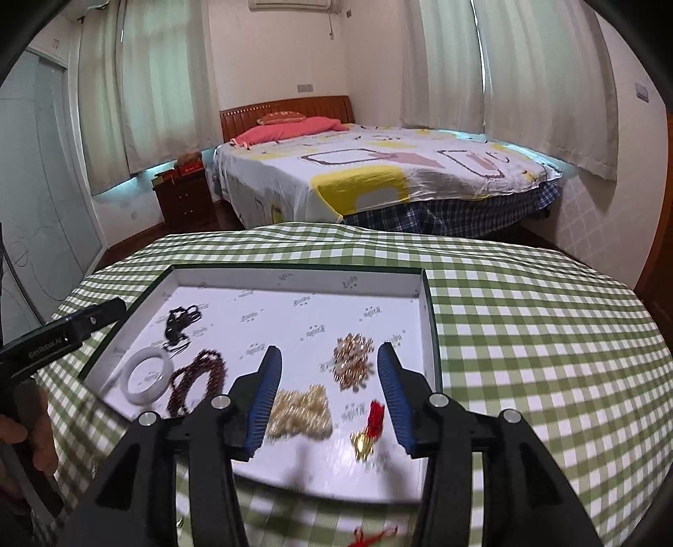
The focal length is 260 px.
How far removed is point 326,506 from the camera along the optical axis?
0.389 feet

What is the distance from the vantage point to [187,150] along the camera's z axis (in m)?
1.789

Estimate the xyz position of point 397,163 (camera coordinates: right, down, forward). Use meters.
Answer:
(0.164, -0.294, 0.539)

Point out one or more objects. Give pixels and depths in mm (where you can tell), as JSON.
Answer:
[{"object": "red-and-gold charm", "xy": [367, 429], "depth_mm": 154}, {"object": "bed", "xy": [378, 176], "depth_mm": 482}, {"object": "gold-and-pearl brooch", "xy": [353, 361], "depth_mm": 196}, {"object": "white bangle", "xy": [145, 374]}, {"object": "pearl bracelet", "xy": [300, 410]}, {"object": "red cord", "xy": [360, 540]}]

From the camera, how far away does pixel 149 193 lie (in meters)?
1.840

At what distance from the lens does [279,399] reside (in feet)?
0.570

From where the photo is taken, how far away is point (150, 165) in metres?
1.650

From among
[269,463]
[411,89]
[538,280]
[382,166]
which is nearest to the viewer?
[269,463]

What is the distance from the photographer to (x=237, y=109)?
1825 mm

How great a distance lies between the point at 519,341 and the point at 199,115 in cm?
248.8

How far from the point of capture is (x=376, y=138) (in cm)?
105.8

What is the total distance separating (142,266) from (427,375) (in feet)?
1.660

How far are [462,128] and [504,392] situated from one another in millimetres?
1749

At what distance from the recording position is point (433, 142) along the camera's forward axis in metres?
0.981

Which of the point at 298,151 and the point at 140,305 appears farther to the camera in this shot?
the point at 298,151

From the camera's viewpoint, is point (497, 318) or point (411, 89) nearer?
point (497, 318)

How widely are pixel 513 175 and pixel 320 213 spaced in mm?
852

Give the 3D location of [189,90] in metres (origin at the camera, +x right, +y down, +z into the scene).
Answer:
(-1.189, -1.711, 1.486)
